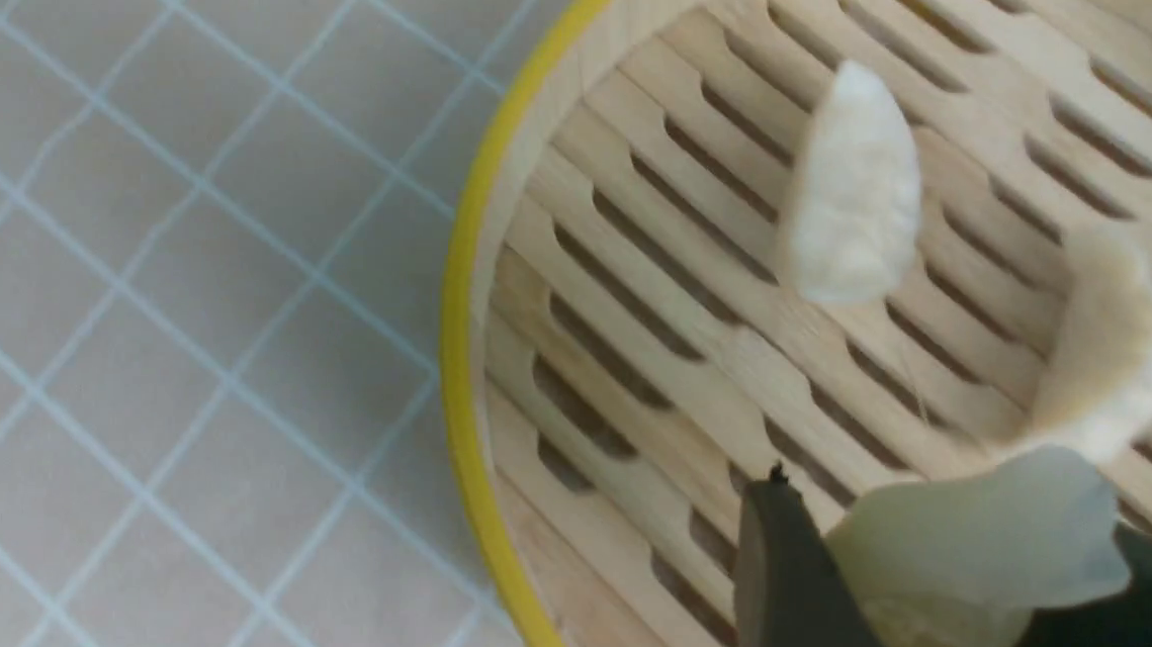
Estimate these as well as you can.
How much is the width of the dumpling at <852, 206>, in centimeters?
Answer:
around 3.2 centimeters
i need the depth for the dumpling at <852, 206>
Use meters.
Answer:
around 0.221 meters
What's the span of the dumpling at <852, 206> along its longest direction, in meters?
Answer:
around 0.057 meters
